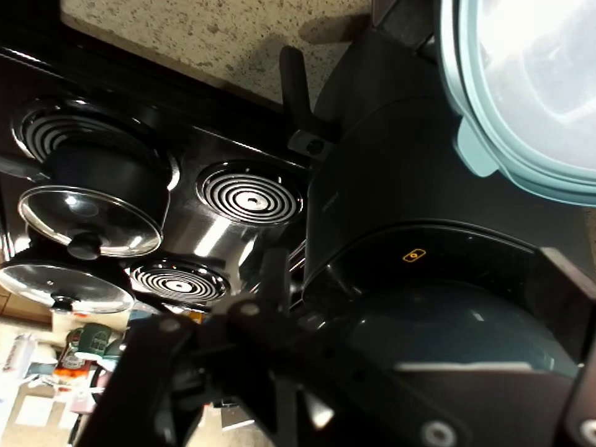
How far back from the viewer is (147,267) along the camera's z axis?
103.9cm

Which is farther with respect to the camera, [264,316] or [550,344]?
[550,344]

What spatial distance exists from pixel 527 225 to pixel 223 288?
845mm

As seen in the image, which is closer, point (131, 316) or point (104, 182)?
point (104, 182)

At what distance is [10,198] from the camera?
821mm

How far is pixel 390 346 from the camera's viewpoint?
1.037 ft

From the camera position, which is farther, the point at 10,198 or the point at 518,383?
the point at 10,198

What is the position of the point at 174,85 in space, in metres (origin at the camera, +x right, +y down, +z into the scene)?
(-0.160, -0.180, 0.610)

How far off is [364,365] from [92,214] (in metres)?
0.636

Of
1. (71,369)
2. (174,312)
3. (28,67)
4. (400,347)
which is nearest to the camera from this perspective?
(400,347)

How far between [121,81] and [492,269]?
1.605 ft

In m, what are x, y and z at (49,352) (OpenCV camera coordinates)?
(-0.996, 0.520, 1.908)

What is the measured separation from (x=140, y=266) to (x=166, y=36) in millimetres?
603

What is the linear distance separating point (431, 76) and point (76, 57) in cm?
42.5

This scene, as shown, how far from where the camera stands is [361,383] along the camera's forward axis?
0.270 feet

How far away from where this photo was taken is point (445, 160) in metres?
0.368

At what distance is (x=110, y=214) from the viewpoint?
647 mm

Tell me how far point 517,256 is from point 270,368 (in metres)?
0.303

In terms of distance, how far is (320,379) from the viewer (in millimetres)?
85

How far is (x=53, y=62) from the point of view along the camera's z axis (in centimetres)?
56.2

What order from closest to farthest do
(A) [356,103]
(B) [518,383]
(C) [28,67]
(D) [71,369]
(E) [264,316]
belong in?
(B) [518,383] → (E) [264,316] → (A) [356,103] → (C) [28,67] → (D) [71,369]

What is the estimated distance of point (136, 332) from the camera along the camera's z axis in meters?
0.109

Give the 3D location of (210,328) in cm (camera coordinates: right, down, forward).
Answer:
(-2.2, 2.7, 11.8)
